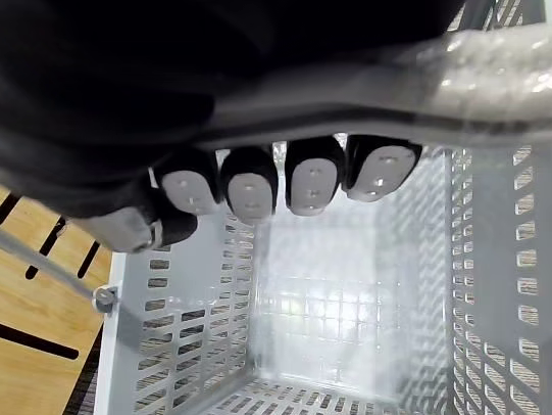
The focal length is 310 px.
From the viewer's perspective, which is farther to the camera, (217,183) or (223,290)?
(223,290)

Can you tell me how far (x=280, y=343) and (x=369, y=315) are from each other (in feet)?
0.349

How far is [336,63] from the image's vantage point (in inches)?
2.30

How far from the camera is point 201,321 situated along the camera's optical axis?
0.914 feet

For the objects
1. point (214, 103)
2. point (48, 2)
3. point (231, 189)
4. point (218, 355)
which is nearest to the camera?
point (48, 2)

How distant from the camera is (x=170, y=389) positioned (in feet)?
0.779

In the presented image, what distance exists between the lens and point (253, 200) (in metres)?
0.094

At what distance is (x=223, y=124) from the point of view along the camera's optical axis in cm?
6.6

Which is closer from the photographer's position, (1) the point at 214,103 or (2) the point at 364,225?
(1) the point at 214,103

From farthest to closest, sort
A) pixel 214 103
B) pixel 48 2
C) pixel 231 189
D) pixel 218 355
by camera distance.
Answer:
pixel 218 355
pixel 231 189
pixel 214 103
pixel 48 2

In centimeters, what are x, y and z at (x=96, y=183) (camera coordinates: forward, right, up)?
(6.4, -3.9, 0.5)

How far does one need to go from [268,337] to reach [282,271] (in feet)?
0.261

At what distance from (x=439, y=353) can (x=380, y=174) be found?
0.289m

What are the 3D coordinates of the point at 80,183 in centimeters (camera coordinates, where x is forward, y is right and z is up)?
(6.2, -4.1, 0.5)

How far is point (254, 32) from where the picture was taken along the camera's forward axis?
0.052m

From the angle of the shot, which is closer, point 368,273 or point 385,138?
point 385,138

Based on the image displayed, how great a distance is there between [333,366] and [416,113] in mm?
331

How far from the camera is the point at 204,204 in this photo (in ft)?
0.301

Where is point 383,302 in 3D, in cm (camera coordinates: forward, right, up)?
(32.9, 11.3, -10.0)

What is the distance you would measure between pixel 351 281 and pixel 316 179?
0.902 ft

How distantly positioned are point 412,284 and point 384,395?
0.115m

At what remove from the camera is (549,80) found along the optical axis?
5.6 centimetres

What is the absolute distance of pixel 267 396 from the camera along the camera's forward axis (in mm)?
302
